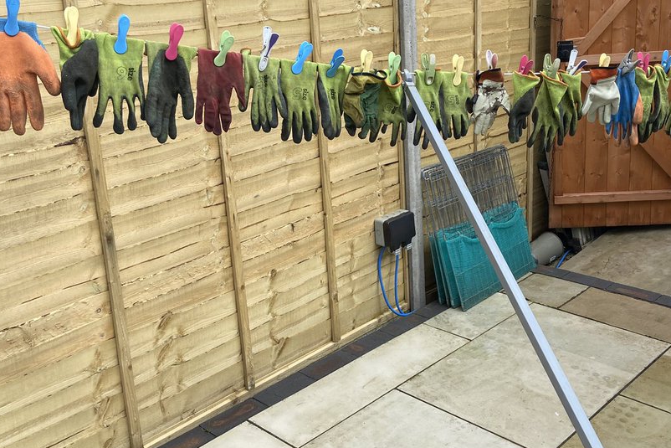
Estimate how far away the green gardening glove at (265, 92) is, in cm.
252.5
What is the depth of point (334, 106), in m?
2.744
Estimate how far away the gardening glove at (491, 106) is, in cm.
318.4
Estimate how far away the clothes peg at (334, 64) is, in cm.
270.0
